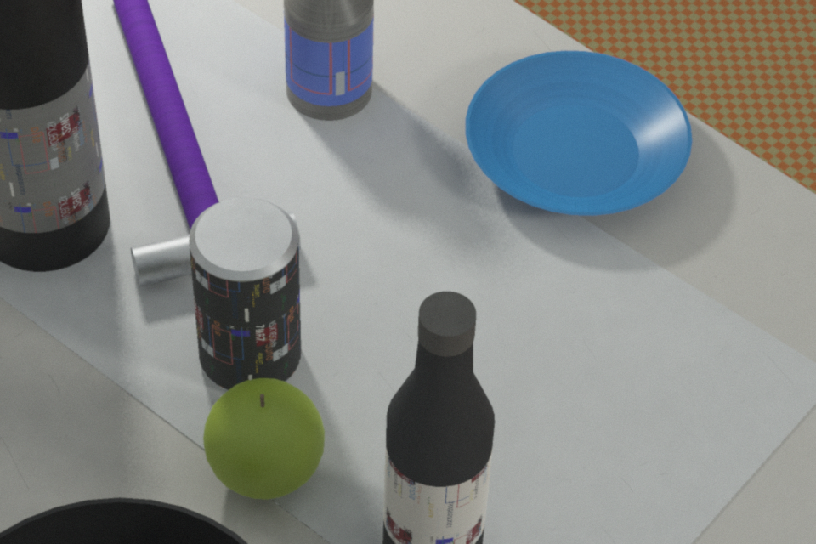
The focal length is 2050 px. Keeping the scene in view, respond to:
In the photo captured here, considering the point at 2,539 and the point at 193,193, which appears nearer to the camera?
the point at 2,539

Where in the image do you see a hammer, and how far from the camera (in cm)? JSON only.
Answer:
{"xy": [172, 142], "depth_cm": 141.2}

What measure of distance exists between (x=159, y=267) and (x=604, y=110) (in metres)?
0.348

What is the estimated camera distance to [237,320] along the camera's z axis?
124.2 centimetres

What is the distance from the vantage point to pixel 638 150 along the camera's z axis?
1.445 meters

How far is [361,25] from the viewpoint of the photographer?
140.4 centimetres

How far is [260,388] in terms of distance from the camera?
1228 mm

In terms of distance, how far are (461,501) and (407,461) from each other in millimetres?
46

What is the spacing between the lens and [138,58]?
4.812 feet

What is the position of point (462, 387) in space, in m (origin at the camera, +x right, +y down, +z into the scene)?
(0.029, 0.061, 1.086)

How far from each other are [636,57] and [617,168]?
3.278 feet

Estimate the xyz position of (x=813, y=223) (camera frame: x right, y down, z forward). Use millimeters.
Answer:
(280, -33, 1412)

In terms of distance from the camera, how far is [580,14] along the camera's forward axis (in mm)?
2454

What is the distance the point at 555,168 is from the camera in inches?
56.38

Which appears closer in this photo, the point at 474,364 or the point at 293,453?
the point at 293,453

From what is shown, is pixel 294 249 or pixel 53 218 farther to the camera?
pixel 53 218

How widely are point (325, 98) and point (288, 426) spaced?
31.5 centimetres

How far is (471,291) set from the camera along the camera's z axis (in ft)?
4.478

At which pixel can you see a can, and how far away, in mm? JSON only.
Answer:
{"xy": [246, 291], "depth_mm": 1221}
